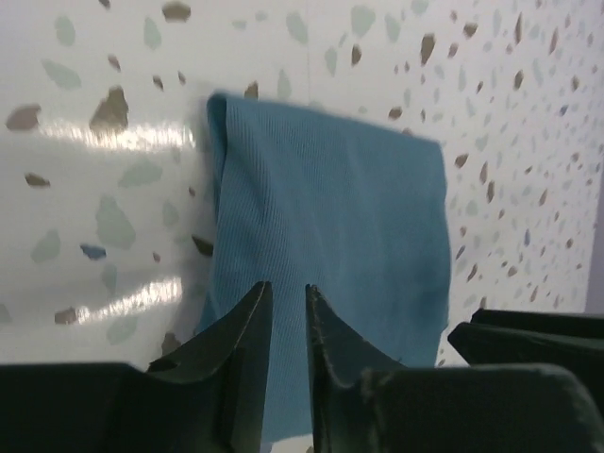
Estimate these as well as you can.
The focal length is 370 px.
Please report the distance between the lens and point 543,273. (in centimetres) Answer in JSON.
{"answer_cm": 45.5}
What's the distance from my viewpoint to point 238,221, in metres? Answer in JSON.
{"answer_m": 0.176}
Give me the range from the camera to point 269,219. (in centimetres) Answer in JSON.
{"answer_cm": 17.8}
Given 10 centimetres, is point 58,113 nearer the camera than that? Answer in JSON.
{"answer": false}
